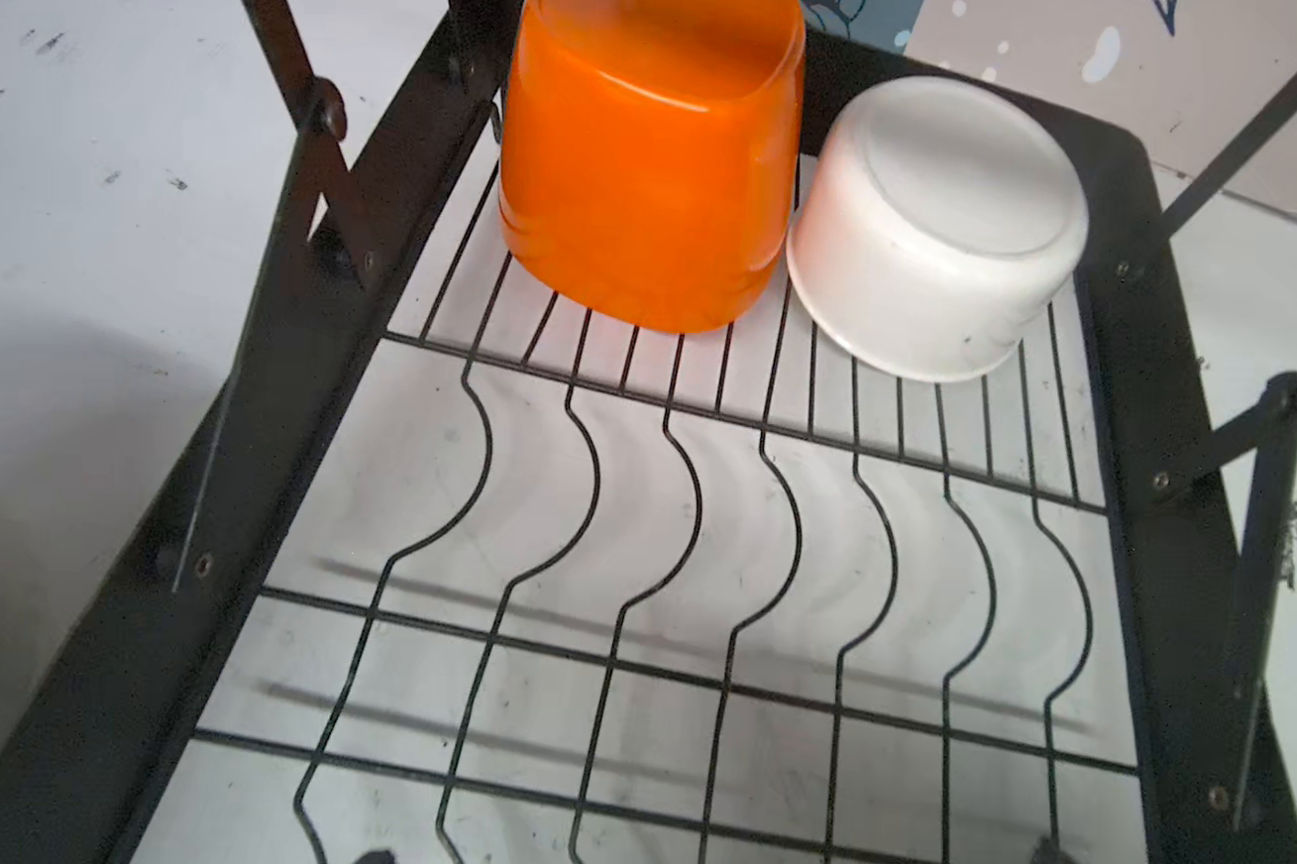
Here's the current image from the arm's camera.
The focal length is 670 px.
Would the horizontal pixel coordinate of the centre be smaller than that of the white bowl near (937,239)?
A) no
B) yes
Answer:
B)
Should a rope on the white bowl near (937,239) be pulled rightwards to centre it in the frame?
A) no
B) yes
Answer:
A)
